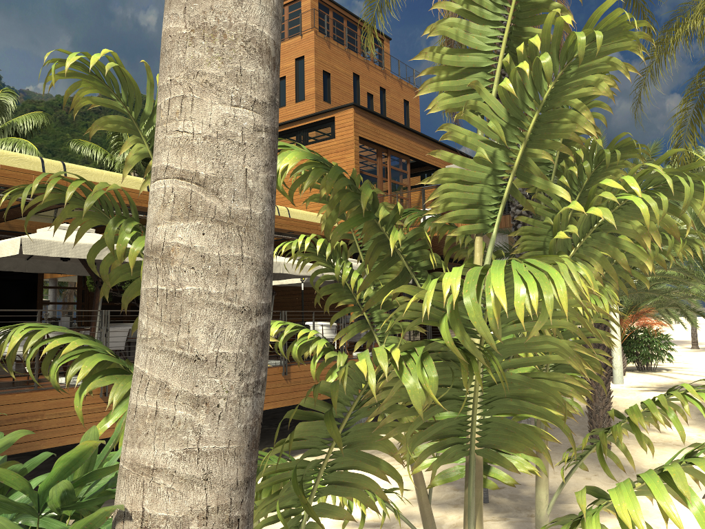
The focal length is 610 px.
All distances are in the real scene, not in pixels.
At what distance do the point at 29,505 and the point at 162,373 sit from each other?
3.40 ft

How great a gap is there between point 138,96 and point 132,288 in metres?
1.07

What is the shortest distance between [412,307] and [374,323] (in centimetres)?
293

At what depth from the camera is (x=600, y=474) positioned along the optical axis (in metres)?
10.1

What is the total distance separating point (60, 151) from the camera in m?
36.5

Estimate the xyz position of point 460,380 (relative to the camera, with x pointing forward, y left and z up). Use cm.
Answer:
(285, -50, -60)

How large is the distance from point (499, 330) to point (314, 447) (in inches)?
54.2

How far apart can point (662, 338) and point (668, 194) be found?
28.9 m

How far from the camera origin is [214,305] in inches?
68.3

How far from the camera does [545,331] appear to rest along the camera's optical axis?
3778mm

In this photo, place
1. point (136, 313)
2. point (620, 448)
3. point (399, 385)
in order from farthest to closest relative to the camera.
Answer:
point (136, 313), point (620, 448), point (399, 385)

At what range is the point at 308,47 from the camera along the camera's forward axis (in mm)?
30152

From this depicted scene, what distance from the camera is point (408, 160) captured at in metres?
20.3

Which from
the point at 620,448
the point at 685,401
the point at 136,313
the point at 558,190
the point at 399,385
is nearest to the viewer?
the point at 399,385

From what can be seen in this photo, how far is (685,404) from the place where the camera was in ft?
14.6

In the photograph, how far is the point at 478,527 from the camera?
3.21 meters

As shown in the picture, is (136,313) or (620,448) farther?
(136,313)

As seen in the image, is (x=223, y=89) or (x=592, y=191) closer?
(x=223, y=89)

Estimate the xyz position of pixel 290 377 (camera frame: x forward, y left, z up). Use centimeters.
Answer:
(1111, 112, -227)

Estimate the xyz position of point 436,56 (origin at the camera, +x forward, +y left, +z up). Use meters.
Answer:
(3.57, -0.49, 1.15)

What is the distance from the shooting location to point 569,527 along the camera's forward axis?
8.44 feet

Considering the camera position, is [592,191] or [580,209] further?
[592,191]

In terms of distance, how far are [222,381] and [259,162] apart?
661 millimetres
